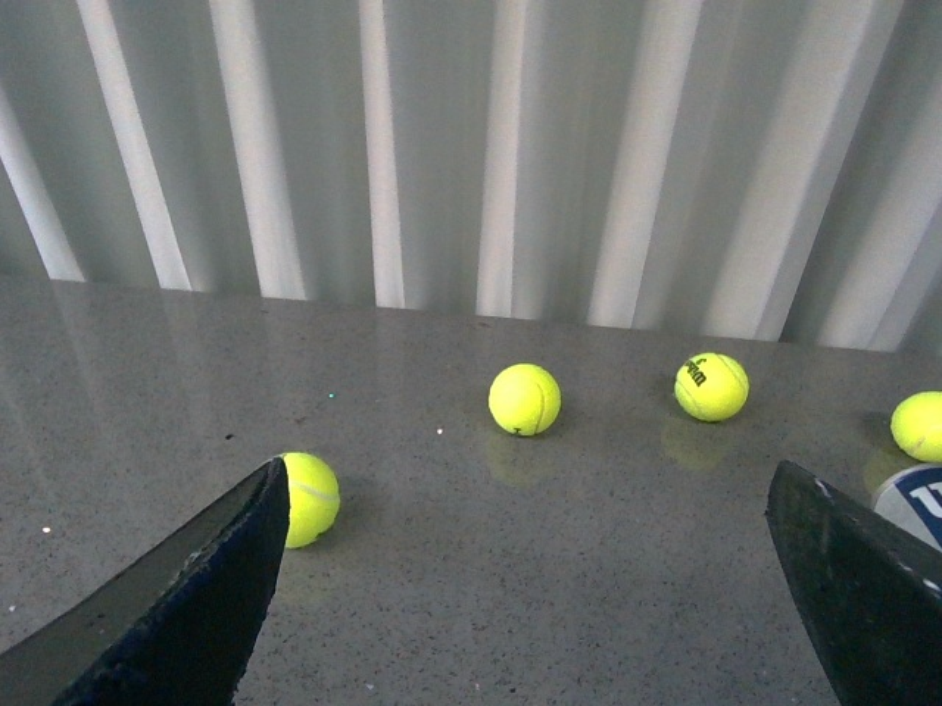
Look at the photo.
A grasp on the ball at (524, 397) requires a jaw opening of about 65 mm.
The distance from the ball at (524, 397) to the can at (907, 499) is 287 mm.
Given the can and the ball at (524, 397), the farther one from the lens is the ball.
